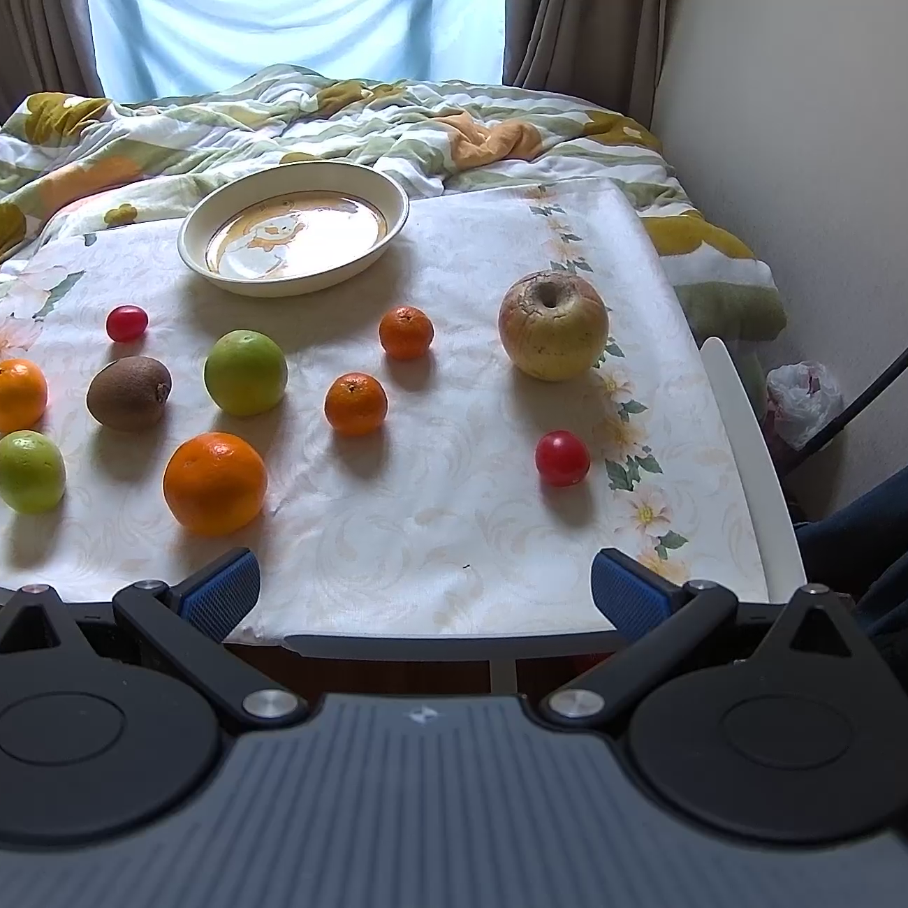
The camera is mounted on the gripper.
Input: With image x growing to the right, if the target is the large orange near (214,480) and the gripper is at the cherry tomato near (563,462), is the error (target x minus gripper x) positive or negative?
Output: negative
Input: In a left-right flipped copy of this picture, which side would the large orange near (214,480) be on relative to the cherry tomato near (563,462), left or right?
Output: right
